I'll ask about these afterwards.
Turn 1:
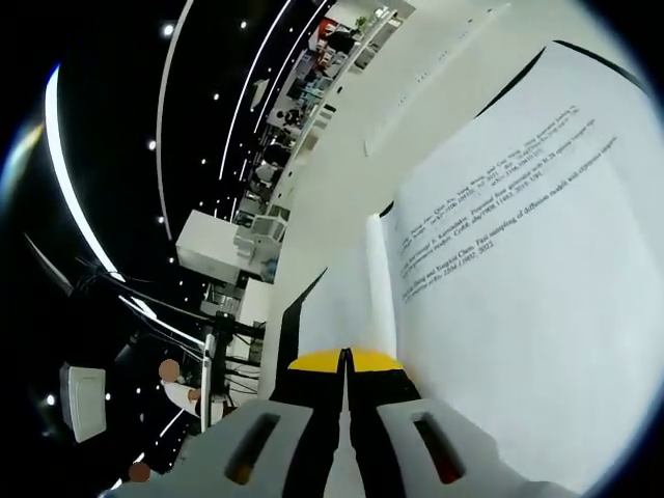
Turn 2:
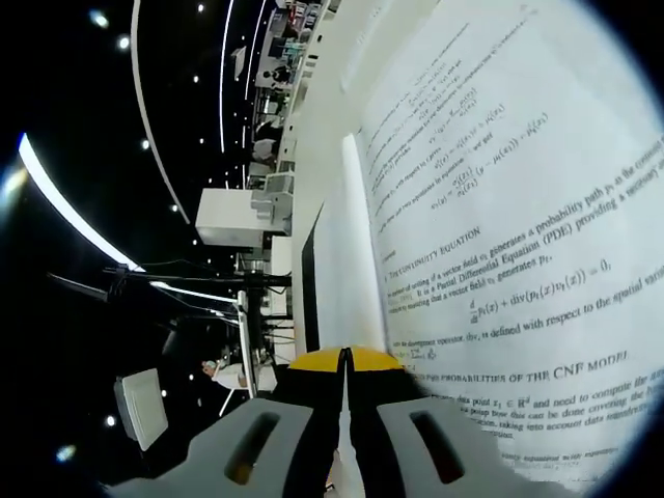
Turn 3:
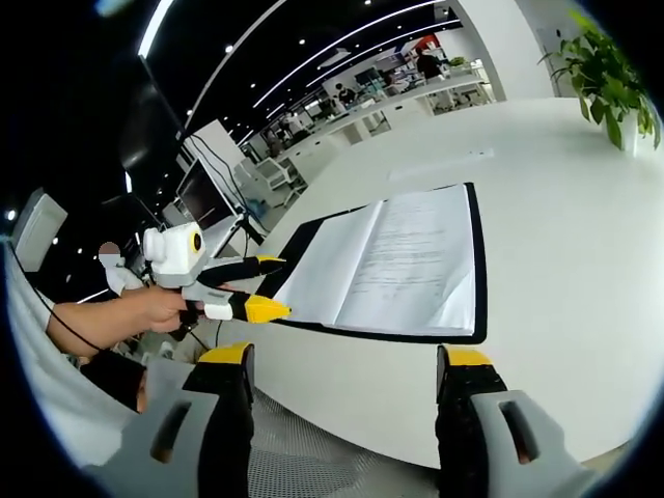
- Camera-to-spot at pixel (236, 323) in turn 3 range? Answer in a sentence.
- The estimated depth of the spot at pixel (236, 323) in turn 3 from the camera is 18.4 inches.
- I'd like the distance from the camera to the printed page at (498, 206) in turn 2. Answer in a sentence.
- The depth of the printed page at (498, 206) in turn 2 is 1.9 inches.
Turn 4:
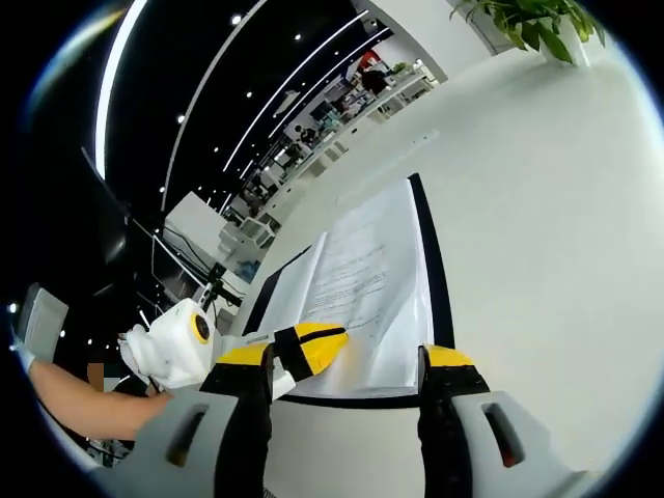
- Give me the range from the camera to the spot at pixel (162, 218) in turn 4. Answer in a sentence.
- The spot at pixel (162, 218) in turn 4 is at a depth of 135.8 inches.
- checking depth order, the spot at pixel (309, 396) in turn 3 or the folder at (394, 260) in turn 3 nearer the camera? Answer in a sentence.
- Between the spot at pixel (309, 396) in turn 3 and the folder at (394, 260) in turn 3, the one closer to the camera is the spot at pixel (309, 396) in turn 3.
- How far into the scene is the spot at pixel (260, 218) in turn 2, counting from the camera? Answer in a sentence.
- The image puts the spot at pixel (260, 218) in turn 2 at a depth of 158.8 inches.
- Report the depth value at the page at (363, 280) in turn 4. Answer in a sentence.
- The distance between the camera and the page at (363, 280) in turn 4 comes out to 9.5 inches.
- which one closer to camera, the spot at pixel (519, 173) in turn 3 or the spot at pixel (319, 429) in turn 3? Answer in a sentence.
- Looking at the spot at pixel (519, 173) in turn 3 and the spot at pixel (319, 429) in turn 3, the camera sits closer to the spot at pixel (319, 429) in turn 3.
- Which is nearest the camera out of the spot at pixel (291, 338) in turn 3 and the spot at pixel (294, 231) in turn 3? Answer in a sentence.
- Between the spot at pixel (291, 338) in turn 3 and the spot at pixel (294, 231) in turn 3, the lens is nearest to the spot at pixel (291, 338) in turn 3.
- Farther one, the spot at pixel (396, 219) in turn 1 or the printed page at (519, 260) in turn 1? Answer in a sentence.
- Between the spot at pixel (396, 219) in turn 1 and the printed page at (519, 260) in turn 1, the more distant from the lens is the spot at pixel (396, 219) in turn 1.
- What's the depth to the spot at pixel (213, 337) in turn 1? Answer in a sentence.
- The distance between the camera and the spot at pixel (213, 337) in turn 1 comes out to 15.9 inches.
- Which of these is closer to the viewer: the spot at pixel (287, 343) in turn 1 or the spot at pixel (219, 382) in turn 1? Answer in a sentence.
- Of the spot at pixel (287, 343) in turn 1 and the spot at pixel (219, 382) in turn 1, nearest the camera position is the spot at pixel (287, 343) in turn 1.
